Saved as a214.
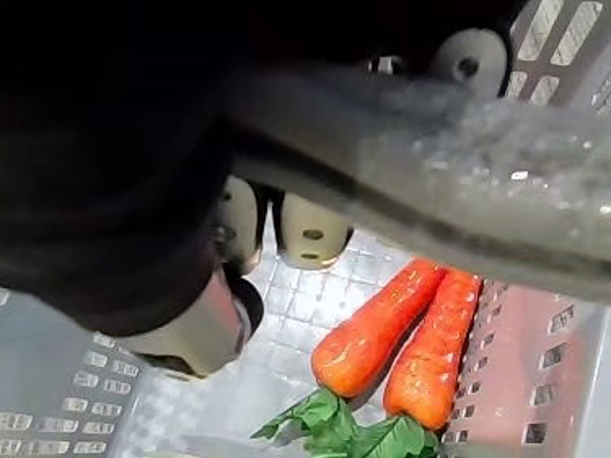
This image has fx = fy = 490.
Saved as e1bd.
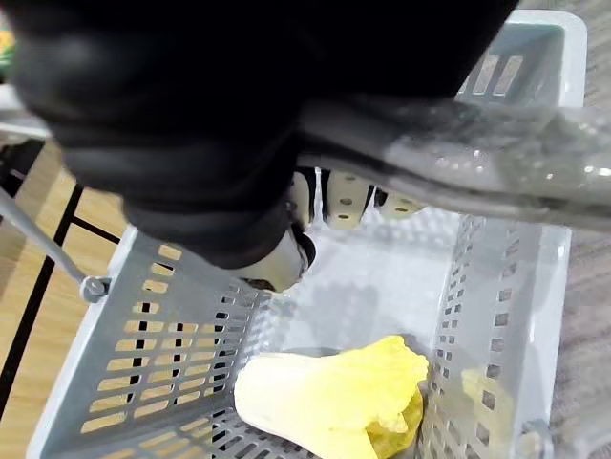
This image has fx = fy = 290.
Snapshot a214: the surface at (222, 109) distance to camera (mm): 67
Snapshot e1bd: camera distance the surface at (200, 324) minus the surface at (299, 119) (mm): 226
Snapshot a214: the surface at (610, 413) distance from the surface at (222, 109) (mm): 131
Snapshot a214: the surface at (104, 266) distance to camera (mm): 66
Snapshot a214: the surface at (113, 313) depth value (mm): 76
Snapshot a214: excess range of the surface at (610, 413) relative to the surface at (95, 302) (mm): 65
